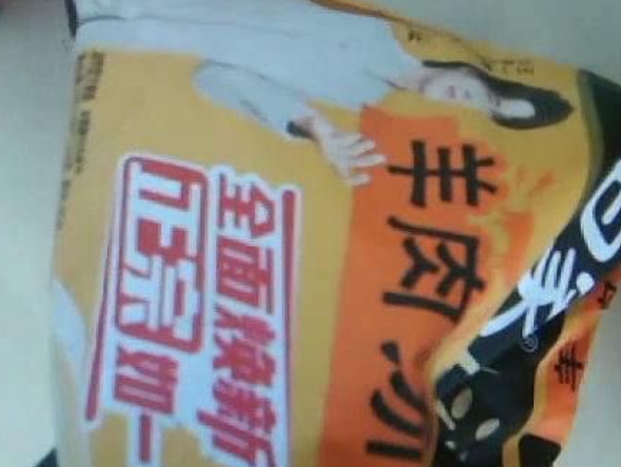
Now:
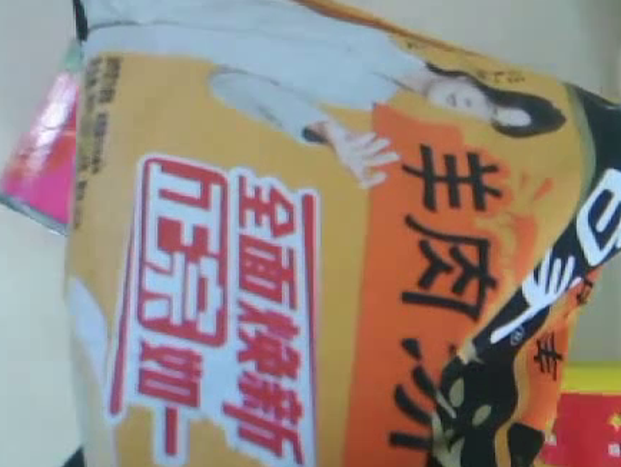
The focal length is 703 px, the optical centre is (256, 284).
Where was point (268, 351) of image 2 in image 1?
moved
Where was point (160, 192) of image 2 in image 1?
moved
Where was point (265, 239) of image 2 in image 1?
moved
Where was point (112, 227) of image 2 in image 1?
moved
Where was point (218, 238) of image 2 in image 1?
moved
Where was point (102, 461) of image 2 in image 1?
moved
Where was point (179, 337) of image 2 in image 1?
moved
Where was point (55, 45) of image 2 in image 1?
out of view
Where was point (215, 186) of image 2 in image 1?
moved
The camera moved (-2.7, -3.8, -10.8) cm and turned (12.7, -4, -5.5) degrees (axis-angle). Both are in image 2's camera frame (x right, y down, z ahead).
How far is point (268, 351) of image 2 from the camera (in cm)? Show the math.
Same point in image 1: it moved, so can't triangulate
Depth by eye ≈ 8.4 cm
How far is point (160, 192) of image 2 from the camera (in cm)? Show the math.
Same point in image 1: it moved, so can't triangulate
Depth by eye ≈ 8.8 cm
